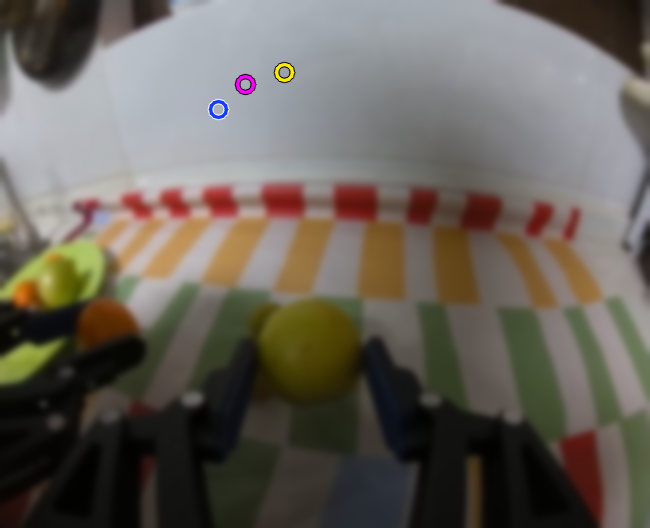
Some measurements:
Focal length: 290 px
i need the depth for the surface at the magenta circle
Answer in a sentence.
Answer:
The surface at the magenta circle sits 9.5 inches from the camera.
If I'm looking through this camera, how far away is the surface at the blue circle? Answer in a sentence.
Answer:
The surface at the blue circle has a depth from the camera of 10.3 inches.
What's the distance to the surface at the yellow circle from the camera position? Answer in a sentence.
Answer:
The photo places the surface at the yellow circle at a depth of 9.1 inches.
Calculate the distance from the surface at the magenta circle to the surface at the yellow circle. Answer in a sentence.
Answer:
Between the surface at the magenta circle and the surface at the yellow circle, the distance is 1.6 inches.
